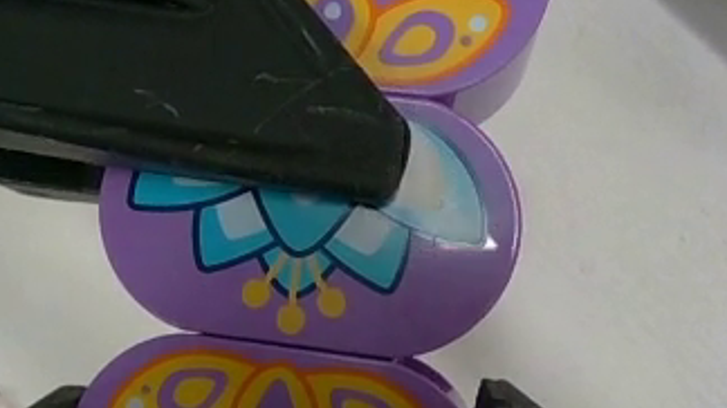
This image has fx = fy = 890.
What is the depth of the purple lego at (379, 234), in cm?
12.8
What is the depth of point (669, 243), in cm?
21.5
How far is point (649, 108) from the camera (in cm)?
22.1
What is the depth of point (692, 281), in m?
0.21
